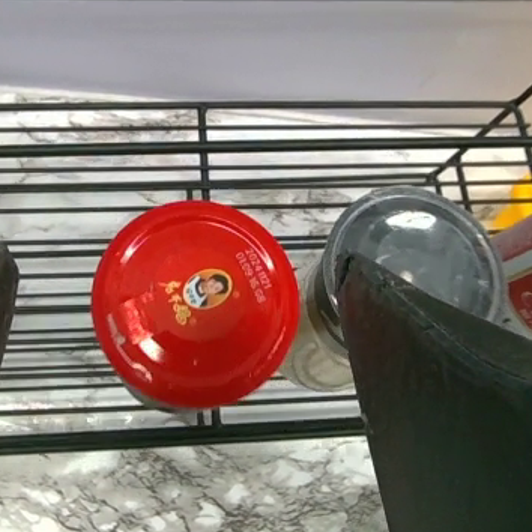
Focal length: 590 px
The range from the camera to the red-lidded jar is 18.4 cm.
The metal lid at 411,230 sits 20.2 cm from the camera.
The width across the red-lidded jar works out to 6.5 cm.
